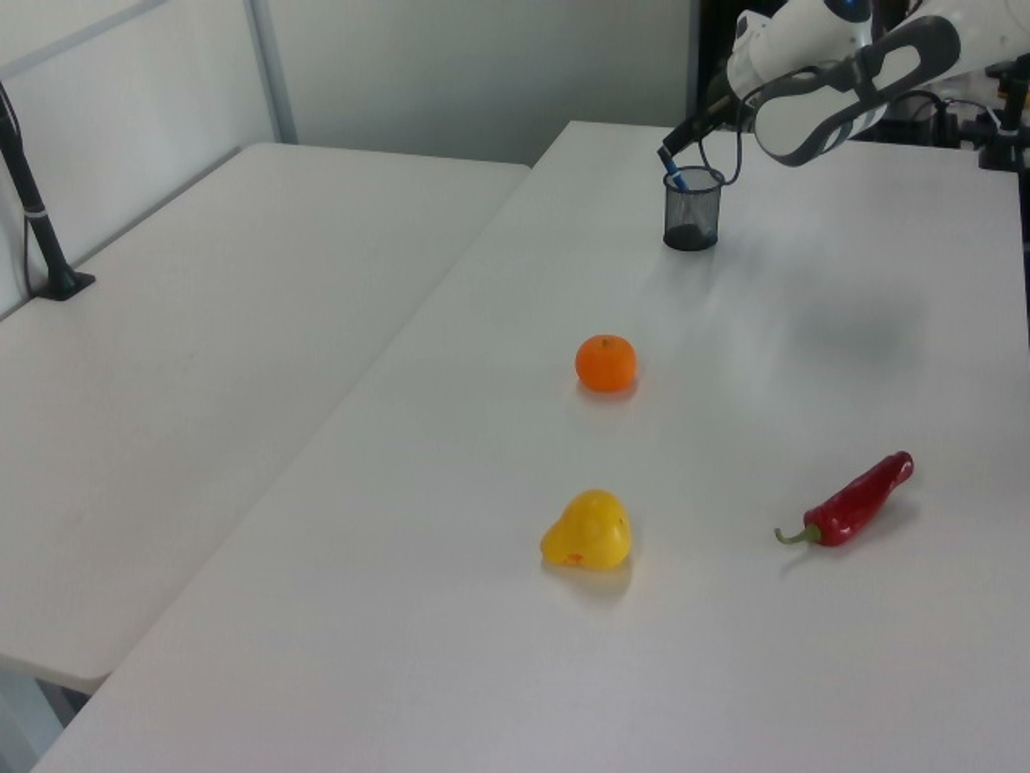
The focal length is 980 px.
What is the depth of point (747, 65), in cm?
122.5
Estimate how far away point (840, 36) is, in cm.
112.9
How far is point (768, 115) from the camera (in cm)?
112.9
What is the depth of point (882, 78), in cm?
102.7
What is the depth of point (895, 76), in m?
1.02
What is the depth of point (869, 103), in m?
1.05
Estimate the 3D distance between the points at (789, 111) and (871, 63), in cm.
10.6
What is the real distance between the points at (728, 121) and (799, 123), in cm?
21.5
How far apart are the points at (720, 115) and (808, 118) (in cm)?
22.3
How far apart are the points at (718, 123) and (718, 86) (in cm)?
6.5
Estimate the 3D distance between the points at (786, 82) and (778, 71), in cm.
8.8
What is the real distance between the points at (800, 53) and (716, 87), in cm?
14.8
